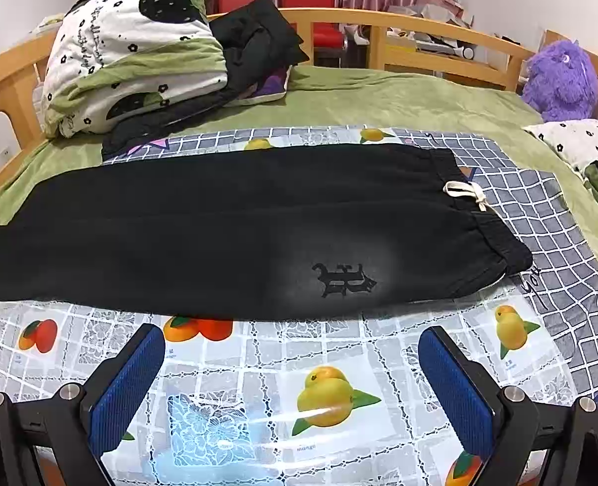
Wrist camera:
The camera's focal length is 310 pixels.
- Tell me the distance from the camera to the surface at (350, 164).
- around 20.5 inches
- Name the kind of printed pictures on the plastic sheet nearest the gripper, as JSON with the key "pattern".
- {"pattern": "fruit"}
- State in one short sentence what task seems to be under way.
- A gripper seems to be handling or folding a pair of black trousers laid out on a bed.
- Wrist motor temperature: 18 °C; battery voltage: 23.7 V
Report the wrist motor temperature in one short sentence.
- The wrist motor temperature is 18 °C.
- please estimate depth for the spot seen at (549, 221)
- around 17.0 inches
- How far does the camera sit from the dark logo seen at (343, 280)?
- around 13.9 inches
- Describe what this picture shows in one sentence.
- Black trousers lie flat on a fruit-printed sheet on a bed with a wooden frame, with bundled bedding behind them and two blue-padded gripper fingers in front.
